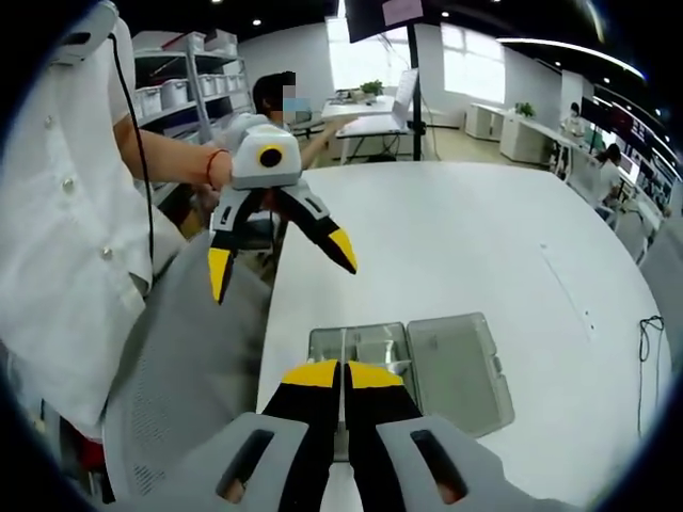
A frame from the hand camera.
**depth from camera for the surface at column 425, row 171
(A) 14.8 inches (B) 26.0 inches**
B

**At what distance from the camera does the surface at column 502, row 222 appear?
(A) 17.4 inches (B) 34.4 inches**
A

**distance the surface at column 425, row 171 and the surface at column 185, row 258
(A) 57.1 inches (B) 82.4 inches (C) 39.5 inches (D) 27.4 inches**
D

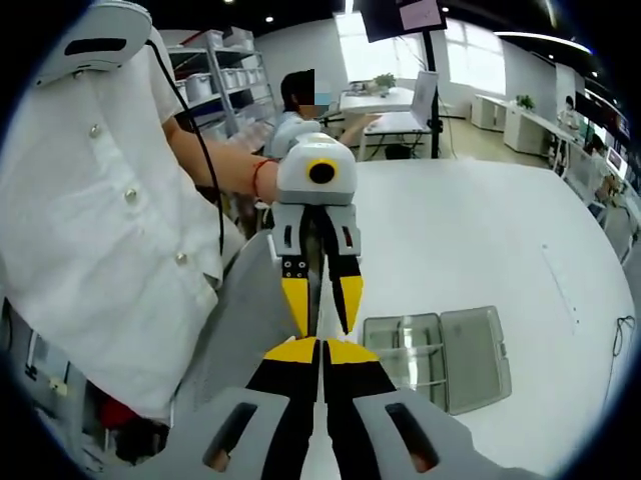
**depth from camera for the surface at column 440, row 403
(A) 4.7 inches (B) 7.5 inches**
B

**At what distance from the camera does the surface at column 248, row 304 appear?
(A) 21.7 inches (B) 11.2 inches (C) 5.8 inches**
B

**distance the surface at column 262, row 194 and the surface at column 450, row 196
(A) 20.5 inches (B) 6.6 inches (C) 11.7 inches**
A

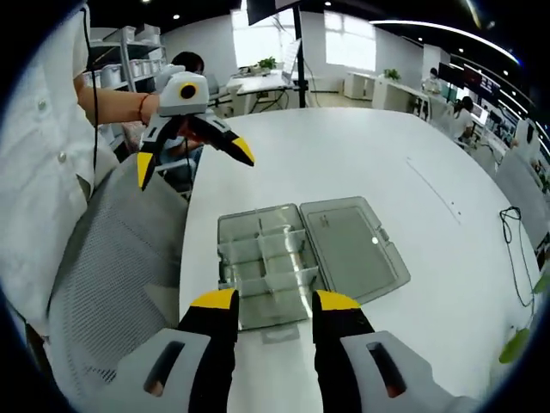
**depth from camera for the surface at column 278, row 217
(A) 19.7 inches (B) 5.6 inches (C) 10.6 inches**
C

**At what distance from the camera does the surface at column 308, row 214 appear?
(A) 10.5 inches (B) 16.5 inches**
A

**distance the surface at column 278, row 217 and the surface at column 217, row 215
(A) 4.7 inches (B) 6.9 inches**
A

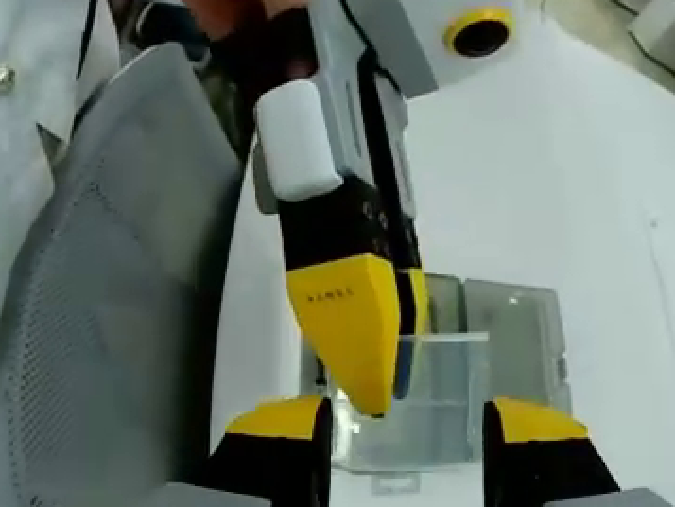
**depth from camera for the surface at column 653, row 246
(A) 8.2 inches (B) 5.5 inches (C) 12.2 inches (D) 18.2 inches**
D

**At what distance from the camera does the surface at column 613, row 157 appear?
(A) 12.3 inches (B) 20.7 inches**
B

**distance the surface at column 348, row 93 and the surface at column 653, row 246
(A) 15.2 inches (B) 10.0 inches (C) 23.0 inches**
C

